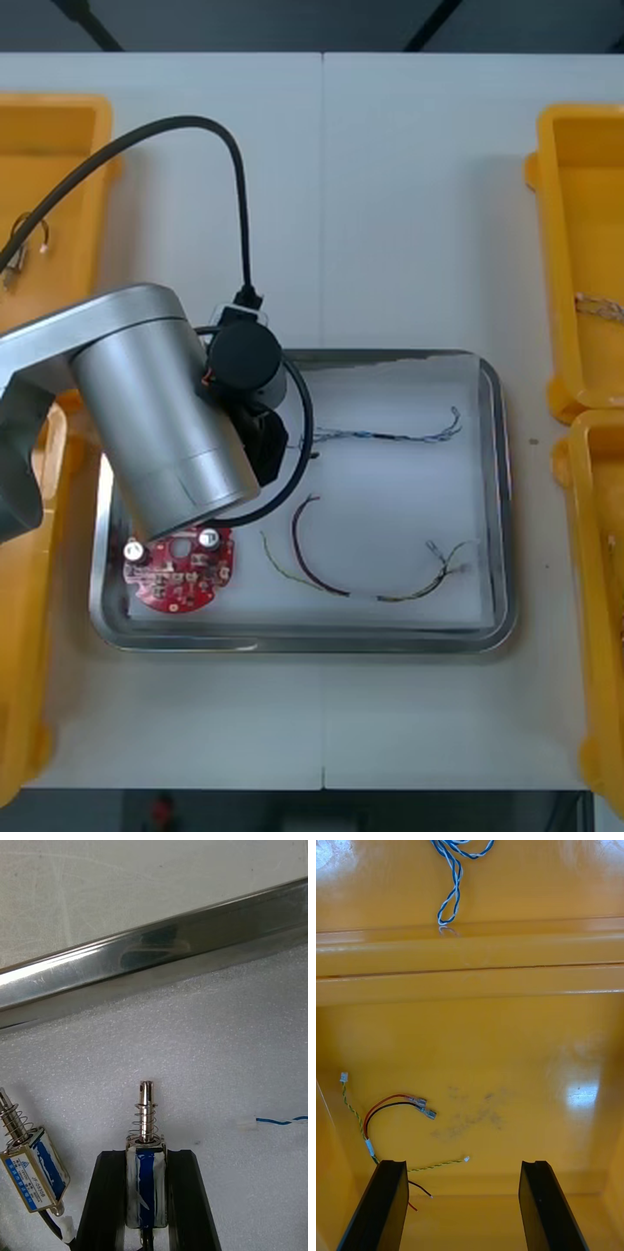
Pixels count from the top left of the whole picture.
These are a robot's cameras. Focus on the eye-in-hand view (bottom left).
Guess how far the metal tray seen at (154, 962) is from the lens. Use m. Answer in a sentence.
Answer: The depth of the metal tray seen at (154, 962) is 0.074 m.
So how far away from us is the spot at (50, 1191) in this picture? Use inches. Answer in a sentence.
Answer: The depth of the spot at (50, 1191) is 4.0 in.
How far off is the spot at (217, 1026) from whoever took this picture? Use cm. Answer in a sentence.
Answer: The camera is separated from the spot at (217, 1026) by 10.5 cm.
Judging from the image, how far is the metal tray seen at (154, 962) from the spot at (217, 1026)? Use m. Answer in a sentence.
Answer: distance from the metal tray seen at (154, 962) to the spot at (217, 1026) is roughly 0.044 m
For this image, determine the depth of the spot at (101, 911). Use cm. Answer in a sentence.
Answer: From the lens, the spot at (101, 911) is about 10.0 cm away.
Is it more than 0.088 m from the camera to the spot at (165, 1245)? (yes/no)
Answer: yes
